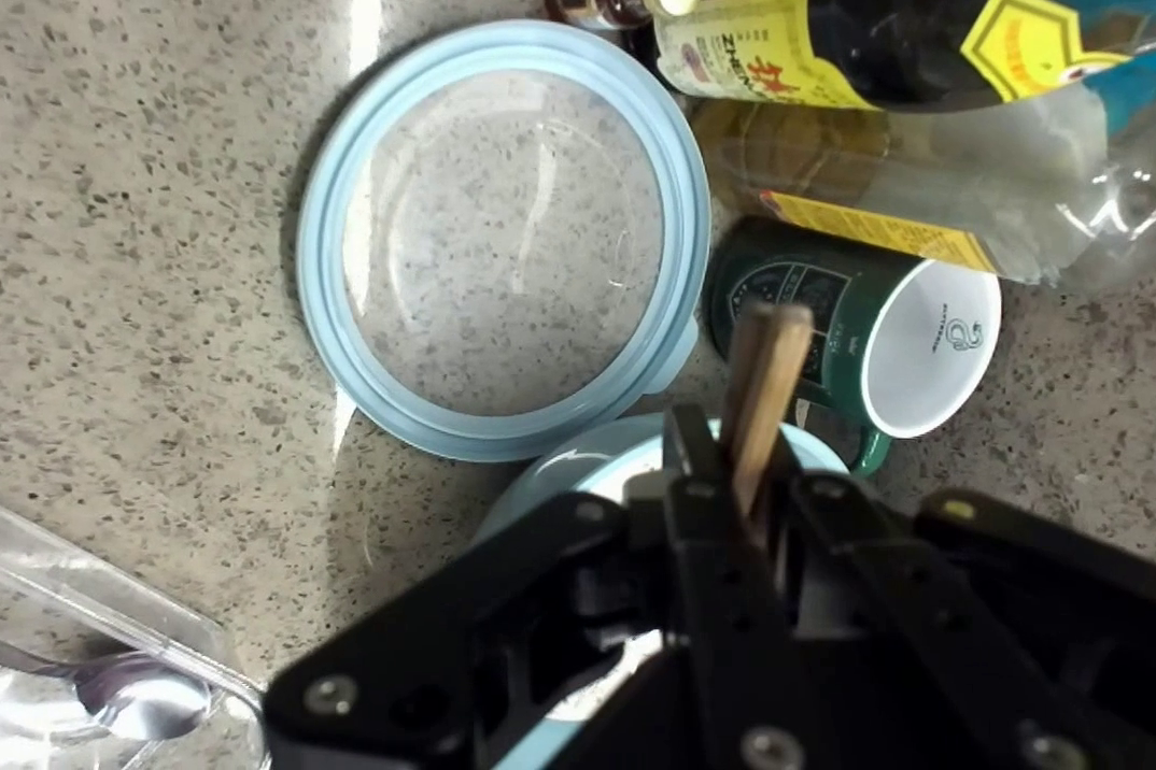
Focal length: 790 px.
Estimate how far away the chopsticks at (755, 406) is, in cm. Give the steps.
Real size ≈ 1.1 cm
Edges: (727, 397), (785, 416)
Size in the image = √((785 − 727)² + (416 − 397)²) = 61 px
Distance from the camera = focal length × real size / size in the image = 790 × 1.1 / 61 = 14.2 cm
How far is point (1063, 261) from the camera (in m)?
0.255
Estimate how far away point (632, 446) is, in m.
0.299
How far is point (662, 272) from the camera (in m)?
0.386
